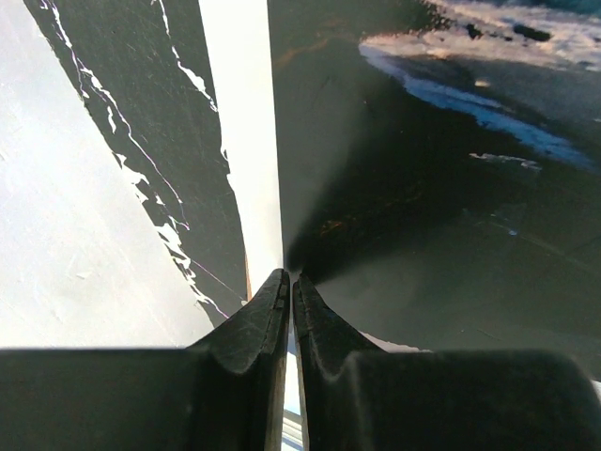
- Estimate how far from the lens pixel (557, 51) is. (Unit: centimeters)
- 6.5 cm.
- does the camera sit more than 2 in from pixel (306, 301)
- Yes.
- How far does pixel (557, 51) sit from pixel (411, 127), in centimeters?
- 2.9 cm.
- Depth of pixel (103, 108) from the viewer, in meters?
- 0.136 m.
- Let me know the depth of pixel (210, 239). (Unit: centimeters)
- 16.5 cm.
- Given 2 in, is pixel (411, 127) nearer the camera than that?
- No.
